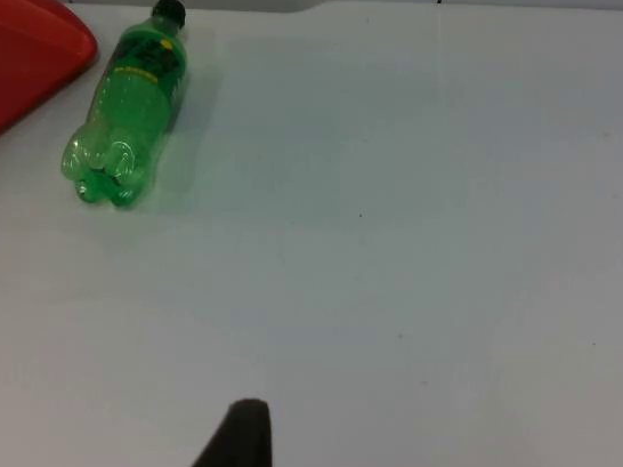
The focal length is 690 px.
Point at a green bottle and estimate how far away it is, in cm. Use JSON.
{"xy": [112, 154], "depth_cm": 50.6}
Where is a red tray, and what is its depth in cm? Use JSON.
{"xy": [13, 46], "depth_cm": 66.9}
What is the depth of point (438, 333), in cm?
45.6
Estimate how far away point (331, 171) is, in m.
0.56
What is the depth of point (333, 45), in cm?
67.7
